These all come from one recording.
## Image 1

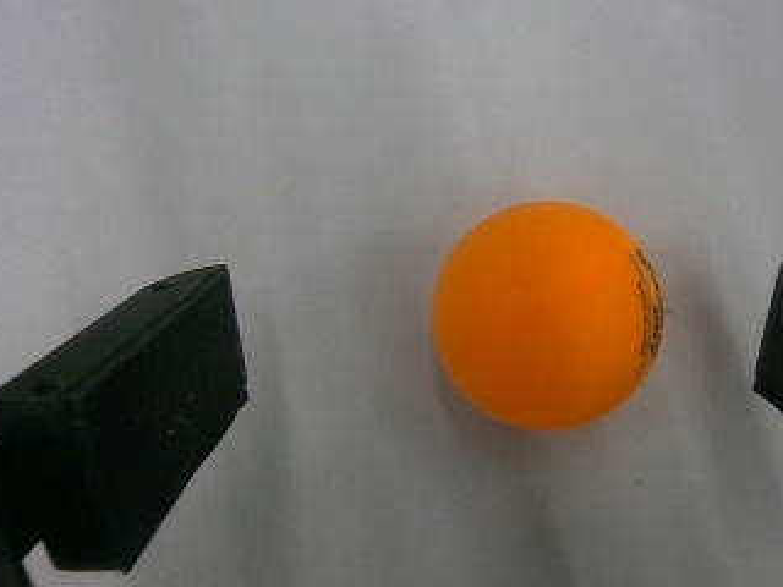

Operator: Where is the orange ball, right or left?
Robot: right
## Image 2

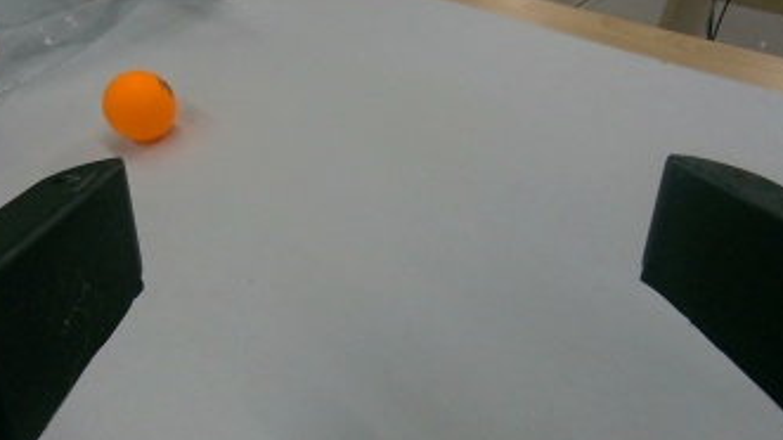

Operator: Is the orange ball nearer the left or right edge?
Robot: left
